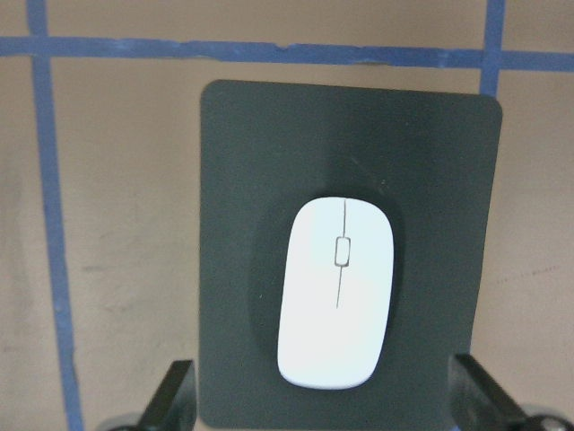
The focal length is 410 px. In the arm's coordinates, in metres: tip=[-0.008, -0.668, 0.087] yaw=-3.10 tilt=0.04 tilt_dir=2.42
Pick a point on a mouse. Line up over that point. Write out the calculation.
Mouse: at (337, 283)
Spot straight below the gripper: (309, 312)
Offset right in the image ≈ 0.015 m
Offset up in the image ≈ 0.016 m
Image right, in the arm's axes = (cos(yaw), sin(yaw)) = (cos(-3.10), sin(-3.10)) = (-0.999, -0.042)
Image up, in the arm's axes = (-sin(yaw), cos(yaw)) = (0.042, -0.999)
Move = offset right * image right + offset up * image up = 0.015 * (-0.999, -0.042) + 0.016 * (0.042, -0.999) = (-0.014, -0.017) m
Goal = tip + move = (-0.008, -0.668) + (-0.014, -0.017) = (-0.022, -0.685) m
Distance to move = sqrt((-0.014)^2 + (-0.017)^2) = 0.022 m
Lined up already (within 0.02 m)? 0.022 >= 0.02, so no
